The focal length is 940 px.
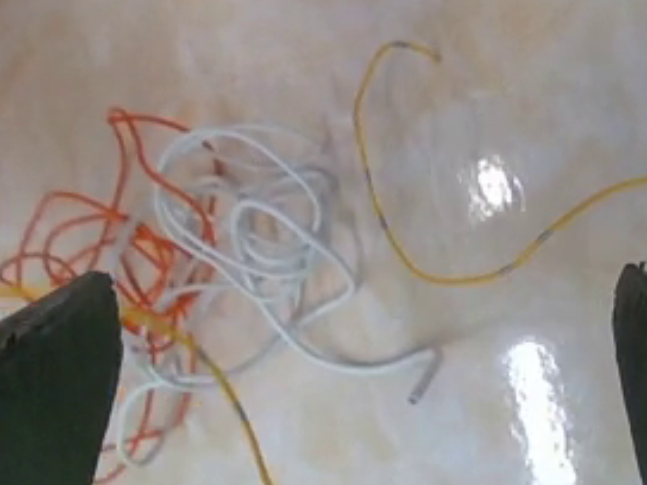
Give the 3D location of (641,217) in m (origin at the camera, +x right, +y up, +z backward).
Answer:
(0.080, 0.006, -0.231)

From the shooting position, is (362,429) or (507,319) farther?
(362,429)

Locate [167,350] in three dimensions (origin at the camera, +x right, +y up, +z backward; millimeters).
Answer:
(-58, -40, -362)

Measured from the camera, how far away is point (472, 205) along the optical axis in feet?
0.864

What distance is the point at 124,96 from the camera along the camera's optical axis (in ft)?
1.176

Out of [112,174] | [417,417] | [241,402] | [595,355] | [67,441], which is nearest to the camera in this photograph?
[67,441]

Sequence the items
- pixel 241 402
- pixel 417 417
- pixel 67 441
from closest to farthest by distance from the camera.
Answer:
pixel 67 441, pixel 417 417, pixel 241 402

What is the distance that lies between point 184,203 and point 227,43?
0.204ft

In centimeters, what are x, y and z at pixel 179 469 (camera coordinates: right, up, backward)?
(-5.4, -8.6, -36.9)

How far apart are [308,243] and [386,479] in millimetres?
78

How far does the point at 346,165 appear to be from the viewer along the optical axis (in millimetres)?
292

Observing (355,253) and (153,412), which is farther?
(153,412)

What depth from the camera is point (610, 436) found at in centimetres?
24.6

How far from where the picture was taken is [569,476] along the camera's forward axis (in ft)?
0.842

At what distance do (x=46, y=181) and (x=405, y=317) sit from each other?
0.188 m

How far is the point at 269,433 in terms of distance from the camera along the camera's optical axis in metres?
0.333

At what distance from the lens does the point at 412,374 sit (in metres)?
0.287

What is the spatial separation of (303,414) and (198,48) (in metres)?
0.131

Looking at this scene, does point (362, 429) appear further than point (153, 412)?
No

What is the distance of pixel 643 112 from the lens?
0.741ft

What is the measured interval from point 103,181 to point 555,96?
0.200 m

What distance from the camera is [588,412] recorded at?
0.250 m

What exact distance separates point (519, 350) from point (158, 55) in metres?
0.173
